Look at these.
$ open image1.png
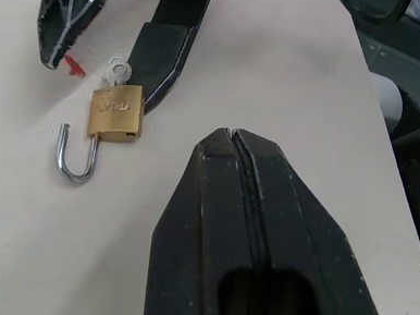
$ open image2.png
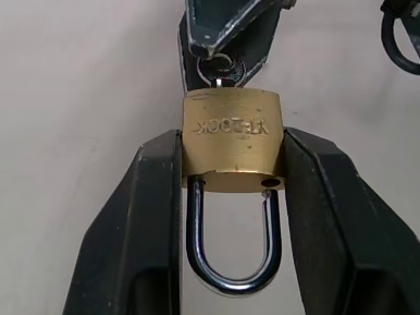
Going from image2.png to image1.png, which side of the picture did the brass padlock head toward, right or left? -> left
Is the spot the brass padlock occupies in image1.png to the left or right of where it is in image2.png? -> left
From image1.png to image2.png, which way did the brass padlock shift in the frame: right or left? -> right
